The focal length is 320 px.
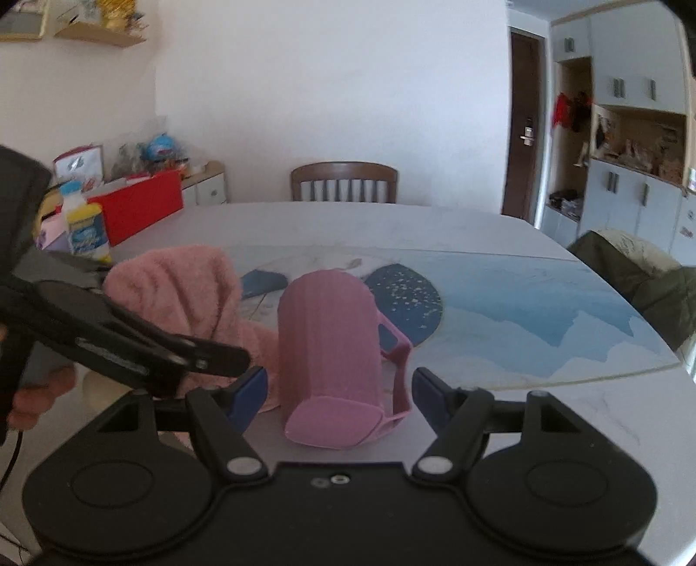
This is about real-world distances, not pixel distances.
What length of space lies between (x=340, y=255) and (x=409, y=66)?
44.95 inches

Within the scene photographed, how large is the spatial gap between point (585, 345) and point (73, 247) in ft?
2.195

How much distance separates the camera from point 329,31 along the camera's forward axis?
1.010 metres

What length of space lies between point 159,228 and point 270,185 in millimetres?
829

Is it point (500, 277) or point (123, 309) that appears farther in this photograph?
point (500, 277)

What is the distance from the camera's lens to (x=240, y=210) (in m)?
0.701

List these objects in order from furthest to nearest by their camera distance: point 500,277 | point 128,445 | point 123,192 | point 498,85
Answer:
1. point 498,85
2. point 123,192
3. point 500,277
4. point 128,445

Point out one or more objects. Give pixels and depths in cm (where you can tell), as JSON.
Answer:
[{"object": "yellow-capped bottle", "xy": [85, 231], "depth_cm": 35.5}, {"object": "red box", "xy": [139, 205], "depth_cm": 59.0}, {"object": "wooden chair", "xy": [344, 183], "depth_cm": 135.1}, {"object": "table", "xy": [478, 244], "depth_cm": 50.7}, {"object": "towel", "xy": [178, 294], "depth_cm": 17.6}, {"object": "pink ribbed mug", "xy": [331, 348]}]

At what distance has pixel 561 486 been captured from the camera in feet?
0.135

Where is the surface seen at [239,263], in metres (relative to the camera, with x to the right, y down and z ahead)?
(-0.146, -0.051, 0.439)

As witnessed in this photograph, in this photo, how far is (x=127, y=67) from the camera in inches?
33.81

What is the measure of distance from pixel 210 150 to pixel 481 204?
1279 mm

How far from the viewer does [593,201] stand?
1849 mm

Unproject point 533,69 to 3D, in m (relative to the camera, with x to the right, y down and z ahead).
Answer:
(1.826, -2.197, 2.099)

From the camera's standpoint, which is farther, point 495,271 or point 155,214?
point 155,214

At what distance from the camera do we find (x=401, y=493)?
0.162 ft

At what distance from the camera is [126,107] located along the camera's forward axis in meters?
0.943

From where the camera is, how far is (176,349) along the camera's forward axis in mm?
133
